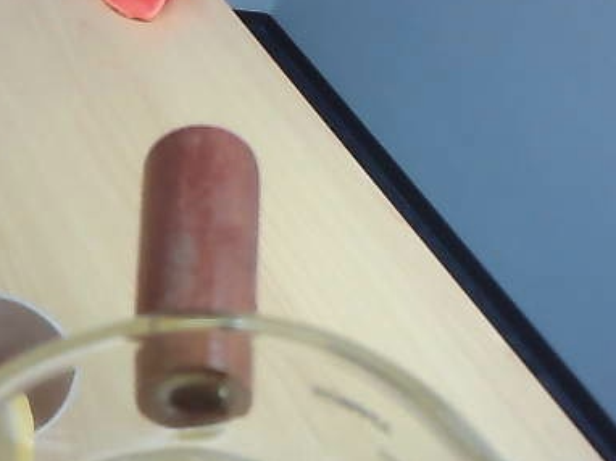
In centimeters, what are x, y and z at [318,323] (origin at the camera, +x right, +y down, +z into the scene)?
(0.7, 6.5, 51.1)

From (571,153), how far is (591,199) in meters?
0.116

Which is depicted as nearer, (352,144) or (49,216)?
(49,216)

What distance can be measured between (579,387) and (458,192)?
0.595 m

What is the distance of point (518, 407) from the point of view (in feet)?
1.756

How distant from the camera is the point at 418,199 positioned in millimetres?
2131

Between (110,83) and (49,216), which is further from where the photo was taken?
(110,83)

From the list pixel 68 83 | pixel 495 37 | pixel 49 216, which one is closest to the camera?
pixel 49 216

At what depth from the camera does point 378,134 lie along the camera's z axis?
7.361ft

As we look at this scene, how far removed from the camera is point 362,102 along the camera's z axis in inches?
90.29

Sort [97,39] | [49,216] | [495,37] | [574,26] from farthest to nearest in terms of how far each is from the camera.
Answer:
[495,37] > [574,26] > [97,39] > [49,216]

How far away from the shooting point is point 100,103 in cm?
59.4

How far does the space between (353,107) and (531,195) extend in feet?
2.323

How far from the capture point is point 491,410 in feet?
1.704

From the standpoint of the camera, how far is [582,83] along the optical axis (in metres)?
1.691

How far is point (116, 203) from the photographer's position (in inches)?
20.28

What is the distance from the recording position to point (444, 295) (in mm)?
598

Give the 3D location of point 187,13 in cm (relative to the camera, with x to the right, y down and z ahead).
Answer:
(-12.5, -22.5, 77.1)

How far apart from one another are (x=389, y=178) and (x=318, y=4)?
0.646m

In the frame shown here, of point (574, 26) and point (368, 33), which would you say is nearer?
point (574, 26)

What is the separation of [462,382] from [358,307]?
0.092 metres

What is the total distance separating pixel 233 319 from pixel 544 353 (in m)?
1.874

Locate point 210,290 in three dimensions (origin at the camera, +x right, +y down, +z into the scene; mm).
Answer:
(-12, 8, 91)
